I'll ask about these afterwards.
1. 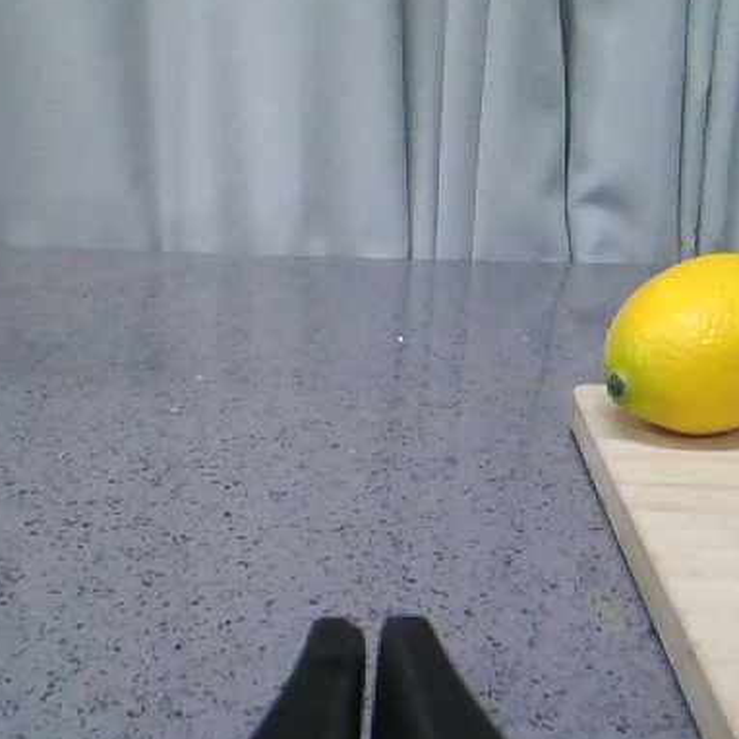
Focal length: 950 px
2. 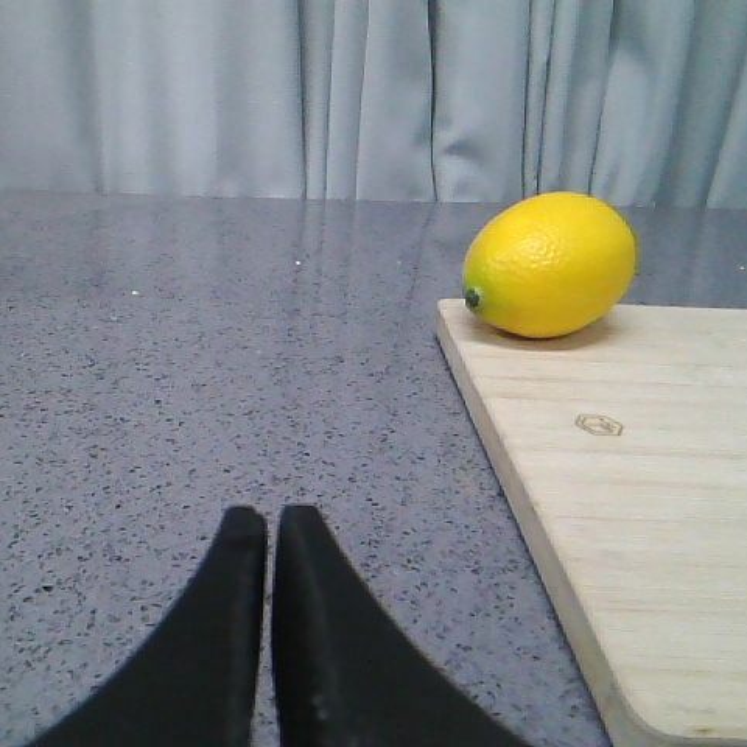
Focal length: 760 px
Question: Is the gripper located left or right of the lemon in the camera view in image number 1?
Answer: left

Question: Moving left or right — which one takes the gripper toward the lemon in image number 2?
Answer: right

